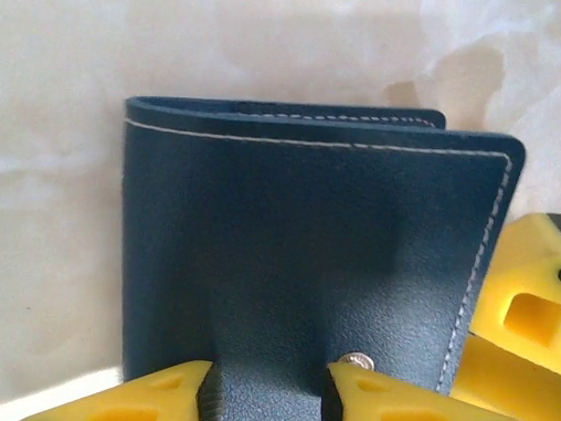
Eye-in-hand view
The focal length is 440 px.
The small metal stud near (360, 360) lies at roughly 9.2 centimeters from the camera.
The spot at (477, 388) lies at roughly 10.9 centimeters from the camera.
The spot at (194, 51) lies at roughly 8.4 centimeters from the camera.
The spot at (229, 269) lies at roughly 8.2 centimeters from the camera.
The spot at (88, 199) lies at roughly 8.3 centimeters from the camera.
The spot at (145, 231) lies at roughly 8.0 centimeters from the camera.
